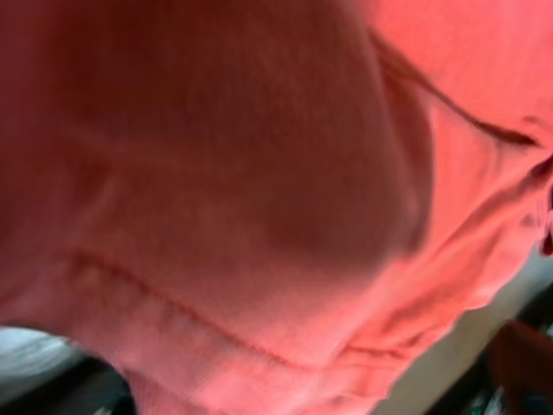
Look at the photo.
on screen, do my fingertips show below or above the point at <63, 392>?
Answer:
Above.
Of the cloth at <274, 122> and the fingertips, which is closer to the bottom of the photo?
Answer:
The fingertips.
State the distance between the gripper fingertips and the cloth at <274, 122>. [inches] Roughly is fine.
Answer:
Approx. 2 inches.
